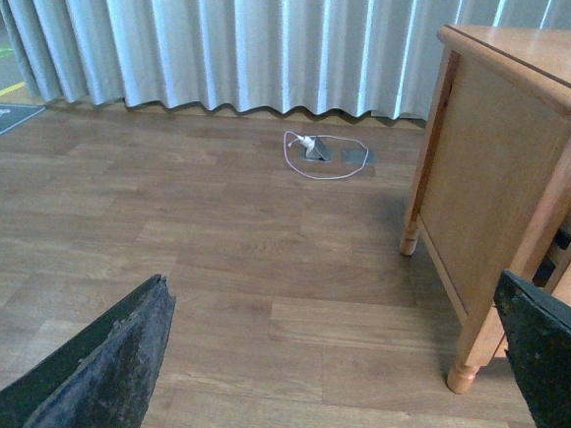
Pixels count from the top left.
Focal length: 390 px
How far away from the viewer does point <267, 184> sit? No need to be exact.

1.3 meters

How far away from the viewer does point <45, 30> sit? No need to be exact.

1.6 meters

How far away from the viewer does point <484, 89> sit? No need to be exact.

0.6 meters

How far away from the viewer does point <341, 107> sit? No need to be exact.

1.8 meters

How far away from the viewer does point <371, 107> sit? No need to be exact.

1.8 meters

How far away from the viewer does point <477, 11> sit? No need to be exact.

1.5 meters

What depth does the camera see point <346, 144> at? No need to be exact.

1.6 meters

